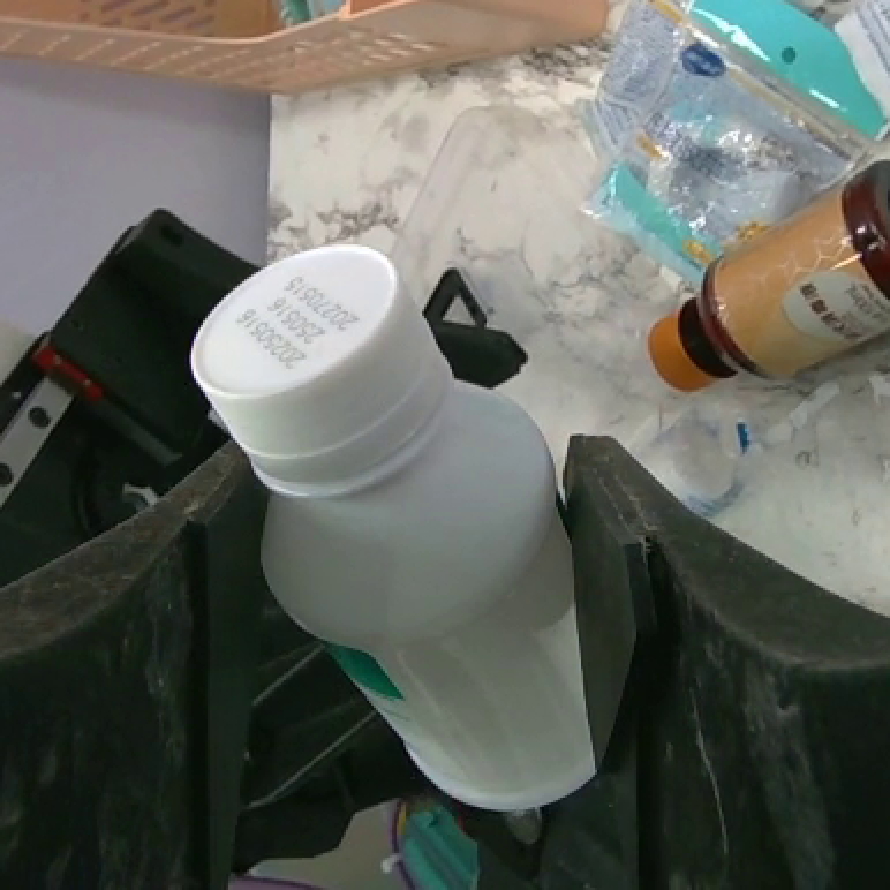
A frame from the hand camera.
If the picture were reflected across its vertical centre line, is the white bottle at pixel (x=418, y=545) then to the left or right of the orange cap at pixel (x=674, y=365)? right
Turning the photo upside down by flipping it top to bottom, on which side would the orange cap at pixel (x=674, y=365) appear, right or left? right
If the brown bottle at pixel (x=854, y=266) were pushed sideways until it fit snugly against the white bottle at pixel (x=418, y=545), which way would it travel in the photo, right or left? left
Ranked by vertical place in the image, with rank 1 nearest the top edge, which of the white bottle at pixel (x=418, y=545) or the brown bottle at pixel (x=854, y=266) has the higher-numbered rank? the white bottle
